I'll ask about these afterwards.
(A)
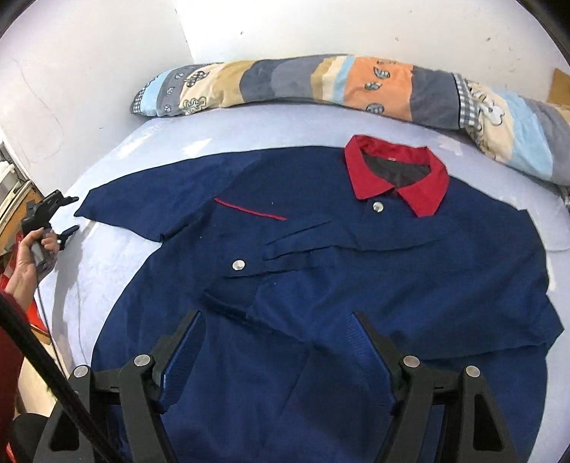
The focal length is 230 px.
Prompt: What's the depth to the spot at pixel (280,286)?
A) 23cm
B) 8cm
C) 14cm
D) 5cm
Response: A

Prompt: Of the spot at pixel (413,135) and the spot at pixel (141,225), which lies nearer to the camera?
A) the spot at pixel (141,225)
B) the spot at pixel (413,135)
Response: A

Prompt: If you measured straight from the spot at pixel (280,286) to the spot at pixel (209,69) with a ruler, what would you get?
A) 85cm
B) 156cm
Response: A

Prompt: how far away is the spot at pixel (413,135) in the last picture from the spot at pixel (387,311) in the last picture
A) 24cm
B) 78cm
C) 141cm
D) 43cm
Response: D

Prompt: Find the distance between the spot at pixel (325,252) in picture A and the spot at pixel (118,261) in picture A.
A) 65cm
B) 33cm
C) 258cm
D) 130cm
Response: B

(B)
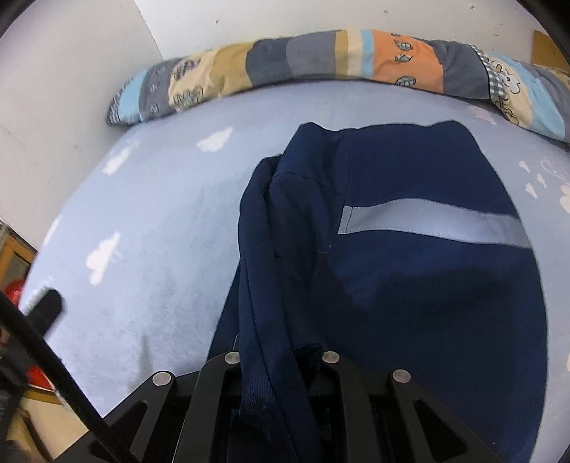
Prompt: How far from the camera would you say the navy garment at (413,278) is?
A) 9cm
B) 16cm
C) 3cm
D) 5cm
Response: B

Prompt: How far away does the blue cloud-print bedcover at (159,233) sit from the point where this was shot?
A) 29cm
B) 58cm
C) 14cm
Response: A

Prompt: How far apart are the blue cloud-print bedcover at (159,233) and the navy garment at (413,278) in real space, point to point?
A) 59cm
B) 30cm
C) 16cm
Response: B

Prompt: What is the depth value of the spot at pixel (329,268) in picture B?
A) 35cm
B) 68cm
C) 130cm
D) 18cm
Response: D

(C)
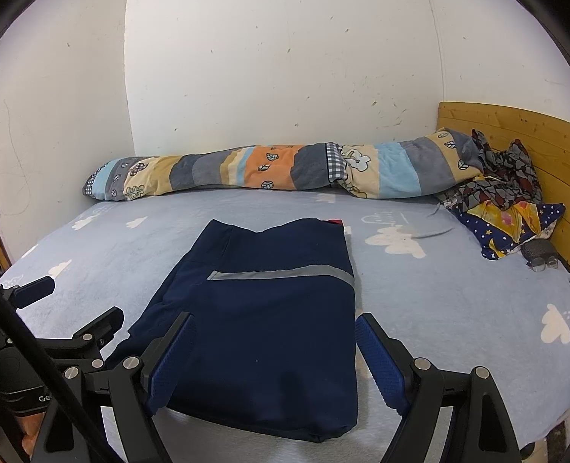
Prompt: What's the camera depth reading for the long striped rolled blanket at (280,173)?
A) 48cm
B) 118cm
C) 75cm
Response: C

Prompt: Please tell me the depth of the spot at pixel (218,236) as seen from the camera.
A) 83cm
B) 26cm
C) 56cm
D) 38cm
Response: D

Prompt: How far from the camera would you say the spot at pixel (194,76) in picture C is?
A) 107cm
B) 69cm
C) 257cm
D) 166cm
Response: A

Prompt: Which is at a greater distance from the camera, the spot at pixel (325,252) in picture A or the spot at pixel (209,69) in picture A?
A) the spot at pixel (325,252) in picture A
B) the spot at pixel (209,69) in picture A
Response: B

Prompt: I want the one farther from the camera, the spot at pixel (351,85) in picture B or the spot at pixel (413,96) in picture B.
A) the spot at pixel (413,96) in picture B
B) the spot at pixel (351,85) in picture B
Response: B

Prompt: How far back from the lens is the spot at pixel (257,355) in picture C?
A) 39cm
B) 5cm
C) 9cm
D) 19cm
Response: D

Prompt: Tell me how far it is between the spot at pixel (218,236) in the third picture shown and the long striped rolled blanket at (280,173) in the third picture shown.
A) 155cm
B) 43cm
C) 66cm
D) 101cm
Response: B

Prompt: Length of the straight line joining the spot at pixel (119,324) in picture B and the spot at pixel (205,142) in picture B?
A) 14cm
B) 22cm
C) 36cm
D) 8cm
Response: C

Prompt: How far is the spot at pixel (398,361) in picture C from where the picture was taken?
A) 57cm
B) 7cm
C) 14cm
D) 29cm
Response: B

